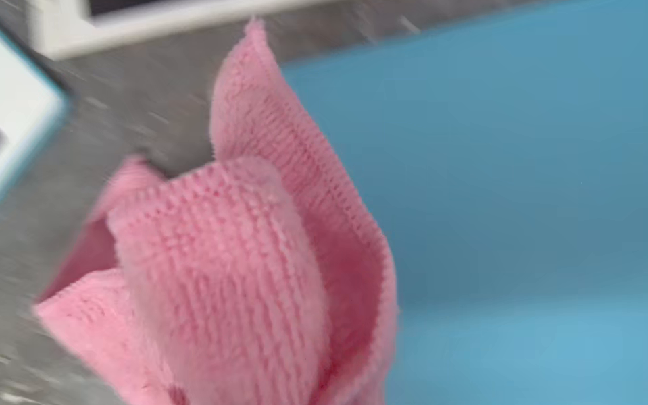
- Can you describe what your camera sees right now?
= A crumpled pink, fuzzy cloth is close to the camera, in front of a large plain blue surface on the right. Behind it is a mottled grey surface, with a white-edged item that has a dark middle at the top and part of a white item with a blue edge at the left. The picture is somewhat blurry.
- Find the depth of the spot at 70,221. I need it in mm.
= 191
- Is the spot at 124,55 less than 100mm away from where the picture was taken?
= no
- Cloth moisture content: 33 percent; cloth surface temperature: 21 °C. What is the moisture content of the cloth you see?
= The cloth's moisture content is 33 percent.
- Compute the depth of the pink cloth at pixel 246,295 in camera coordinates. I need it in mm.
= 76
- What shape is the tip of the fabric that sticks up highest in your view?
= A tapered point
- What's the depth of the spot at 490,121 in this frame (mm)?
= 192
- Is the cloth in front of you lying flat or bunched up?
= The cloth is bunched up, with folds and corners sticking out.
